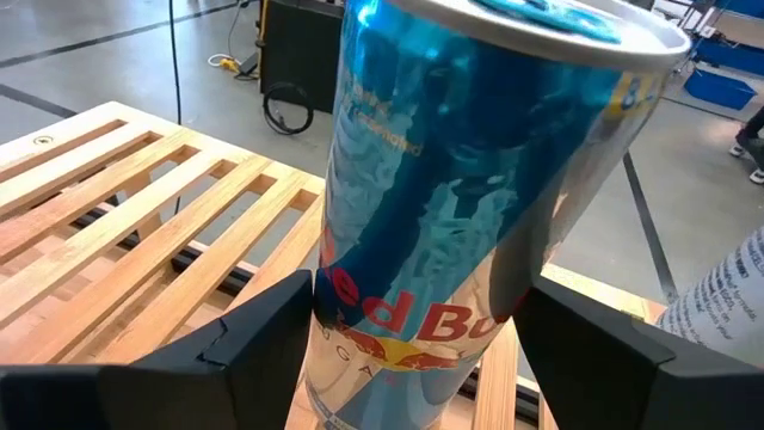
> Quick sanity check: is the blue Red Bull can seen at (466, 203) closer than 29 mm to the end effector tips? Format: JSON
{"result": false}
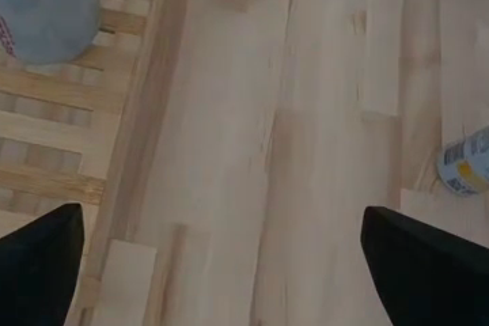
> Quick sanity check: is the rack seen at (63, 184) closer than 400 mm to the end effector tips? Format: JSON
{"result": true}
